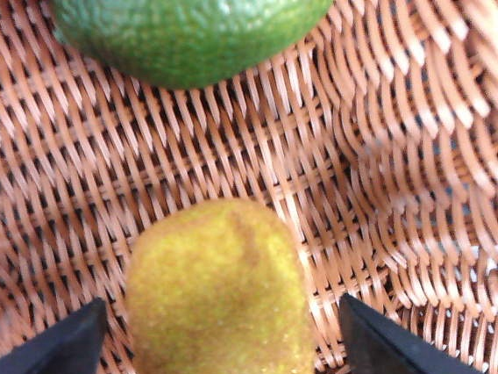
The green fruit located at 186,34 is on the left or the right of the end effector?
Left, as far as I can tell.
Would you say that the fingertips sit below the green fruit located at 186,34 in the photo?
Yes.
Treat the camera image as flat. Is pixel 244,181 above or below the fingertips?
Pixel 244,181 appears above the fingertips in the camera image.
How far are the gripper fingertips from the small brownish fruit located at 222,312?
approx 0.9 in
